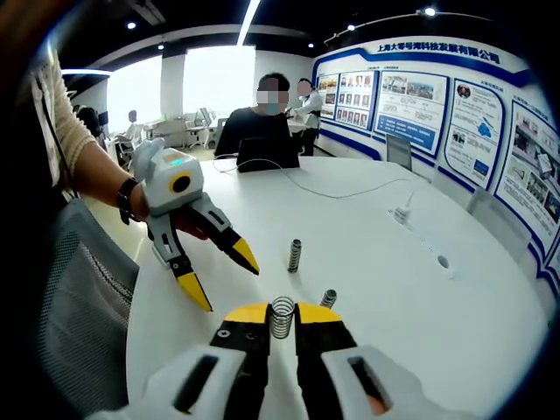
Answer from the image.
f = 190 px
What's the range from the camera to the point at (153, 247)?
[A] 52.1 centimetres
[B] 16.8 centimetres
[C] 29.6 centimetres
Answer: B
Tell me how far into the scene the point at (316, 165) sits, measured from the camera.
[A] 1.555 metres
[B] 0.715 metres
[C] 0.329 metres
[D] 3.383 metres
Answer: B
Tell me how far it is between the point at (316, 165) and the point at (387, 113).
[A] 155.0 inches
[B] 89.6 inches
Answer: B
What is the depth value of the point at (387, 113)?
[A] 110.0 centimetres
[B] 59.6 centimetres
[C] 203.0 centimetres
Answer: C
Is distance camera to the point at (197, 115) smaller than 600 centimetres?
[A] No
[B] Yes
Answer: B
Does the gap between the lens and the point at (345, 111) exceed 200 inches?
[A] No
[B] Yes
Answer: A
